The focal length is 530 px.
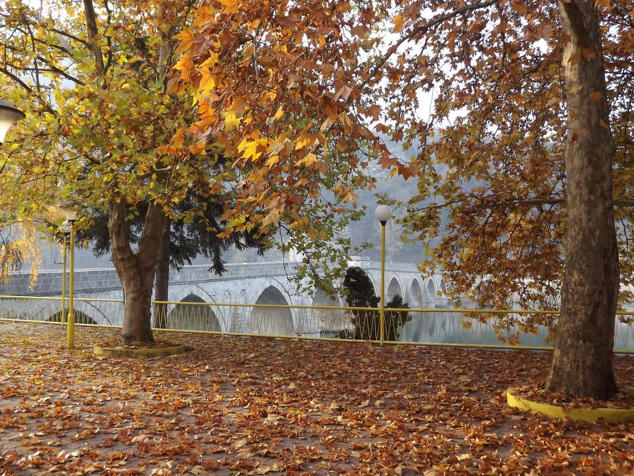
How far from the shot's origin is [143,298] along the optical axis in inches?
432

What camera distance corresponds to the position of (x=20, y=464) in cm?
431

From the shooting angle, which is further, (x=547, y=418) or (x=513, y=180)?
(x=513, y=180)

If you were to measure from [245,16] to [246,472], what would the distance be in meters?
3.50

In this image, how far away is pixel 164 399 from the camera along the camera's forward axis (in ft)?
22.4

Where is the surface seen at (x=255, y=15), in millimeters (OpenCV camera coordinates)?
(-428, -1558, 3682)

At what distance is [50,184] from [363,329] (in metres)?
8.47

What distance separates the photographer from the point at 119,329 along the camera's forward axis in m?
15.4

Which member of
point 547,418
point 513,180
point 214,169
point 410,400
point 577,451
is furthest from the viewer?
point 214,169

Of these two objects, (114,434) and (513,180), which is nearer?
(114,434)

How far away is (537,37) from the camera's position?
5.05 metres

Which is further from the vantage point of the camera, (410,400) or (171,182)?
(171,182)

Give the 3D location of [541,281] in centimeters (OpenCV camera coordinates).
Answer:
(457, 89, 1066)

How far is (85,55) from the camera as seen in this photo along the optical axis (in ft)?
30.7

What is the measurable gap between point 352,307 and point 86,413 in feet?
23.4

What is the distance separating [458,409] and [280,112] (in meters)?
4.41

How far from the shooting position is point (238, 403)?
661 centimetres

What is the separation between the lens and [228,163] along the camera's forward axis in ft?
40.4

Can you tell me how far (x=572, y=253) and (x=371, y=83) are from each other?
348 cm

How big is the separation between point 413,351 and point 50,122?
811cm

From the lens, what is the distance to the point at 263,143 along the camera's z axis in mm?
3508

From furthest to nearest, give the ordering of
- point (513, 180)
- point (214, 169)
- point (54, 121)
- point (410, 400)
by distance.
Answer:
point (214, 169) → point (513, 180) → point (54, 121) → point (410, 400)

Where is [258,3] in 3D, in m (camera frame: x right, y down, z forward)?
(-0.41, -1.63, 3.66)
